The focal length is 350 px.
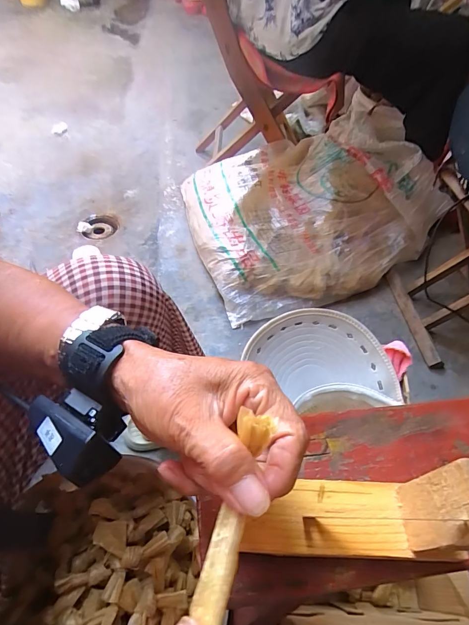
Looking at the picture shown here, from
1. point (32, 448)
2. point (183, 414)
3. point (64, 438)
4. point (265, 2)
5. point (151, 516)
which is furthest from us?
point (265, 2)

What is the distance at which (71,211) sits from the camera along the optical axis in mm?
1150

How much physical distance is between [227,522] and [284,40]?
0.991m

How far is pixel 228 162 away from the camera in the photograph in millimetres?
1001

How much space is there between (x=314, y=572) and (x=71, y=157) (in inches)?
60.12

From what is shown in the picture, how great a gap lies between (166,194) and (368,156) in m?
0.601

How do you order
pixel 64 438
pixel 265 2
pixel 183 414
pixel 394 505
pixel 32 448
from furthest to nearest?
1. pixel 265 2
2. pixel 32 448
3. pixel 394 505
4. pixel 64 438
5. pixel 183 414

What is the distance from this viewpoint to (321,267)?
2.912 ft

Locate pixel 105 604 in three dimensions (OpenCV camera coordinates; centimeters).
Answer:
(-12.6, 28.6, 33.0)

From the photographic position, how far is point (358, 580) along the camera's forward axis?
0.226 m

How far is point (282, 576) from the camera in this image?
22.4 centimetres

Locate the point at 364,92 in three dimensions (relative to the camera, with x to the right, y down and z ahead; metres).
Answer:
(0.389, -0.654, 1.094)

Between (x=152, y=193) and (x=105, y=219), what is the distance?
17.1cm

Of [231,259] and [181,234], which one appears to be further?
[181,234]

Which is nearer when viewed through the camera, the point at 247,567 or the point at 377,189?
the point at 247,567

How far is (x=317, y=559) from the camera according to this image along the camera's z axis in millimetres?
230

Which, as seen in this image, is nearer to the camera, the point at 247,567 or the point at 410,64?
the point at 247,567

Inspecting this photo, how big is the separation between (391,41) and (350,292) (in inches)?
24.25

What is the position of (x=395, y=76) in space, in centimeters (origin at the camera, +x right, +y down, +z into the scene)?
(41.1, -59.8, 93.5)

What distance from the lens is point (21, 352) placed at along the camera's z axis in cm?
24.9

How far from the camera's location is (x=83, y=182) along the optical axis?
50.48 inches

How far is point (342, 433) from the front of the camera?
28.6cm

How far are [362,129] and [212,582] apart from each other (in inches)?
42.41
